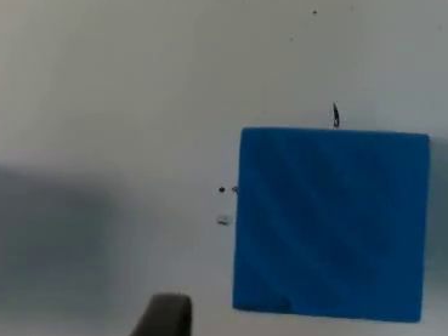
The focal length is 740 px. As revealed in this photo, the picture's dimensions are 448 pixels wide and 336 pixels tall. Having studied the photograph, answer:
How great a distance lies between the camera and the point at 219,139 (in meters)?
0.245

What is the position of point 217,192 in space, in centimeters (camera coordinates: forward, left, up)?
(24.5, 0.2, -0.8)

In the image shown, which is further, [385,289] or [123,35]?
[123,35]

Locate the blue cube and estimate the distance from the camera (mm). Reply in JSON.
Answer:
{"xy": [333, 222], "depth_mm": 191}

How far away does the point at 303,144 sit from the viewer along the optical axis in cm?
19.2

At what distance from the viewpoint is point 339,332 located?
0.797 feet

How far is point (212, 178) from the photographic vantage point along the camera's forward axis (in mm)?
245

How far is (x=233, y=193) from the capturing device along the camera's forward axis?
0.245 meters

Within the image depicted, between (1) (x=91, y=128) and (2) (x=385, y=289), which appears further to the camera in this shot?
(1) (x=91, y=128)

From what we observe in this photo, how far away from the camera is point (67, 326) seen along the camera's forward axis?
25.2 centimetres

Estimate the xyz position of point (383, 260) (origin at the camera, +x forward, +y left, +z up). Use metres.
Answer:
(0.190, -0.040, -0.024)

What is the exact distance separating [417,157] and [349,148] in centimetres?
1.7

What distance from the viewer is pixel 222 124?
0.244 m

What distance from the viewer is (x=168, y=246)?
24.8cm

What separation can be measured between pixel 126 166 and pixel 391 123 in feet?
0.289

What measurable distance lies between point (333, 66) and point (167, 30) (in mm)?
56

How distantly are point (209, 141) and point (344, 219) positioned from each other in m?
0.069
